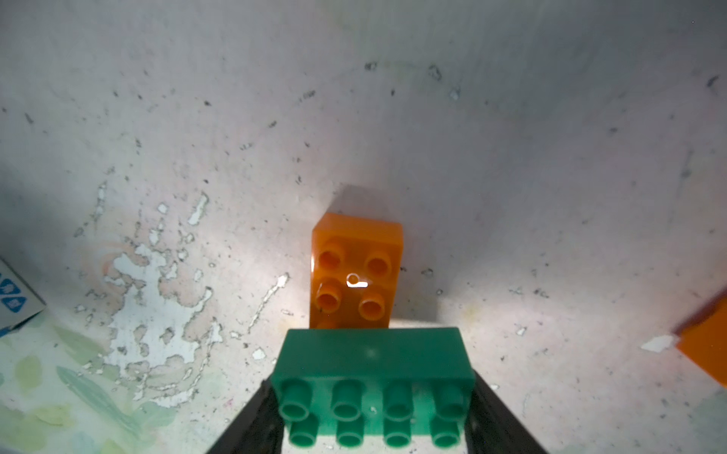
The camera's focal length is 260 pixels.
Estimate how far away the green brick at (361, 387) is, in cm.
7.7
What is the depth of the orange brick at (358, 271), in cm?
8.7
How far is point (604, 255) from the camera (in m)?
0.103
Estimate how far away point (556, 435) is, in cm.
14.3
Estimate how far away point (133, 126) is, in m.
0.102
